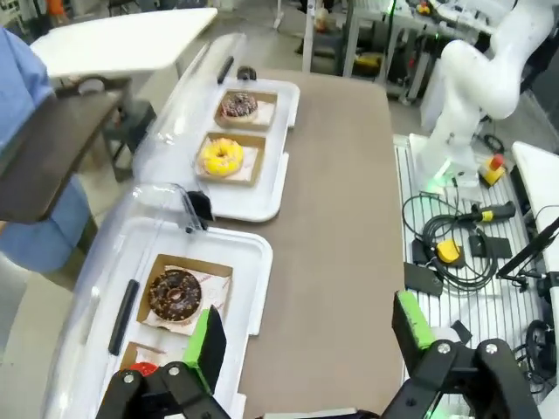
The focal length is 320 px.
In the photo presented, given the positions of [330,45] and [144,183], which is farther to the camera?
[330,45]

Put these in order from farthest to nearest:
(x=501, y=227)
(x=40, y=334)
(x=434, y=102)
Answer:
(x=434, y=102), (x=40, y=334), (x=501, y=227)

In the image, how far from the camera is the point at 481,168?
0.872 m

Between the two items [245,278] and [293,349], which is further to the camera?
[245,278]

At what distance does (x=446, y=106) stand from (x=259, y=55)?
236.4 centimetres

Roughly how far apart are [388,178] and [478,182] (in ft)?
1.345

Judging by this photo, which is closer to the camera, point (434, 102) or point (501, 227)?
point (501, 227)

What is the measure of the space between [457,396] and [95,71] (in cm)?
149.6

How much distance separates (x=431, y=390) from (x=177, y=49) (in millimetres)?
1232

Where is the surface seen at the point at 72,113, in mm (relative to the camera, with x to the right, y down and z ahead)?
(-470, -231, 590)

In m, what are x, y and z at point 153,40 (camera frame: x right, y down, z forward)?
(-0.506, -0.699, 1.074)

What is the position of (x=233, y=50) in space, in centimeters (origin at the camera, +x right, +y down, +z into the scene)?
(-9.9, -35.7, 62.2)

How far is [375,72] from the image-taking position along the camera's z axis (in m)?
2.355

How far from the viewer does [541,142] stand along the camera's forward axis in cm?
221.9

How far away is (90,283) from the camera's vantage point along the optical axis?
0.337m

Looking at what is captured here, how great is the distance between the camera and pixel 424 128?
219.8 cm

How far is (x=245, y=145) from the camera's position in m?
0.713

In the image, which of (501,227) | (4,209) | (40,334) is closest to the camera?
(4,209)

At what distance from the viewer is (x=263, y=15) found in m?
3.257

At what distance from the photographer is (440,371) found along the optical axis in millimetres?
74

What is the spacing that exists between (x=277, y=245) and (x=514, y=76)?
2.108 feet

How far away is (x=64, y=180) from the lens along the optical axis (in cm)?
47.9

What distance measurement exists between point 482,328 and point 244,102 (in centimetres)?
82.2
